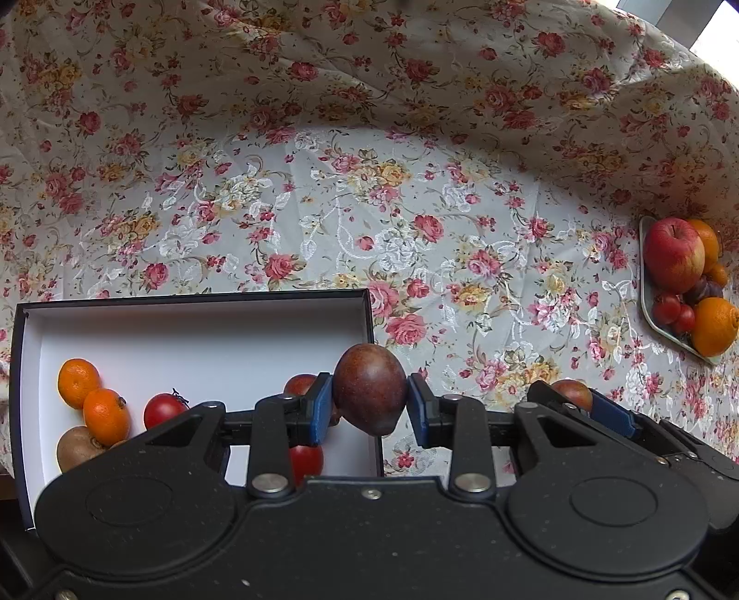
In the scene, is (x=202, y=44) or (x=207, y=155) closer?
(x=202, y=44)

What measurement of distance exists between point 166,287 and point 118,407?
0.104 metres

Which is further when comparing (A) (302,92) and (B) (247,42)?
(A) (302,92)

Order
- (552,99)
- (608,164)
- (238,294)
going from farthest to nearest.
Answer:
(608,164), (552,99), (238,294)

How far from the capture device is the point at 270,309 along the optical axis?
0.744ft

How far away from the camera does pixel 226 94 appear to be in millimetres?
271

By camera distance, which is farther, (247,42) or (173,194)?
(173,194)

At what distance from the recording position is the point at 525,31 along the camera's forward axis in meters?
0.205

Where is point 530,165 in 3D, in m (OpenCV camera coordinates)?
(0.161, -0.138, 0.306)

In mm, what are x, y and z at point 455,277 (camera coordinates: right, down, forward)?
(64, -18, 264)

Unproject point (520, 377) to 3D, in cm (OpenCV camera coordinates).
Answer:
(11.3, 5.9, 24.4)

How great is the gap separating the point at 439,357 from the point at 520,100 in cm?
23.6

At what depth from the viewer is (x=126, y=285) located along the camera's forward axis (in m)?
0.240

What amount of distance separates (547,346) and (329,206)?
21.2 centimetres

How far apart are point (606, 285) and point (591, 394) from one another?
5.70 inches

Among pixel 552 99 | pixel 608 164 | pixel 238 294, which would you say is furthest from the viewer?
pixel 608 164

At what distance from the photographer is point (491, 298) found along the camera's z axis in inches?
10.28

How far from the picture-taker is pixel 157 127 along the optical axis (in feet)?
0.852

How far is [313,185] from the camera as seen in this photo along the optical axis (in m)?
0.281

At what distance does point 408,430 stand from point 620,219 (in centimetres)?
31.8

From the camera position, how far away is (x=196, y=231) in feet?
0.856

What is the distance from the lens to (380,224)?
0.896 ft

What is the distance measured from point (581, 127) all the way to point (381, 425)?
30.7 centimetres
